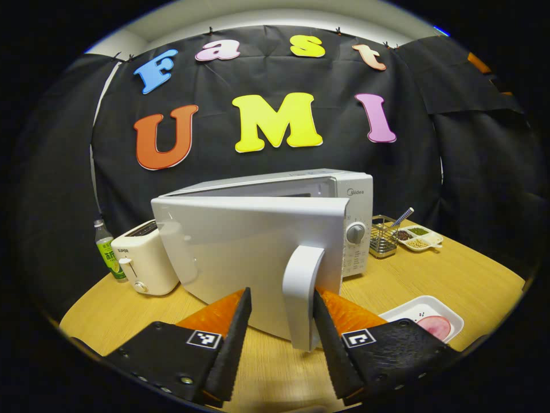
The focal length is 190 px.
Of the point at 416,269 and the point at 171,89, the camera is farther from the point at 171,89.
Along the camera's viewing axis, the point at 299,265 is 4.6in out.
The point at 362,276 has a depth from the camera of 13.5in.
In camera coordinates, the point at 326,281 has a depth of 5.1in.
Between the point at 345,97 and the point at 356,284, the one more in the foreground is the point at 356,284.
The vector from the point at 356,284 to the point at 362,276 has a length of 1.5in.
